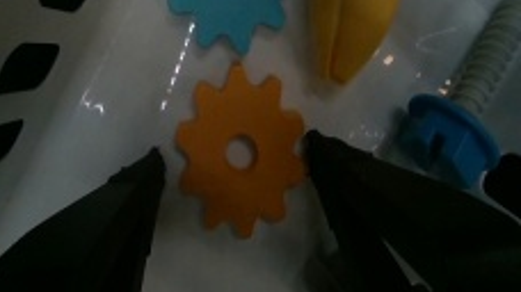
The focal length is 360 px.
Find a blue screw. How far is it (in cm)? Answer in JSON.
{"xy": [446, 138], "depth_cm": 12.4}
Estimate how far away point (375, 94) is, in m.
0.147
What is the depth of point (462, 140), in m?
0.122
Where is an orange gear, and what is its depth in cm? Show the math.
Position in the image: (231, 195)
Edge pixels: (186, 154), (294, 149)
Apparent span = sqrt((294 - 186)^2 + (154 - 149)^2) = 108 px
Actual span ≈ 4.3 cm
Distance from the camera = focal length * actual span / apparent span = 360 * 4.3 / 108 = 14.3 cm
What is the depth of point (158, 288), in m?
0.158
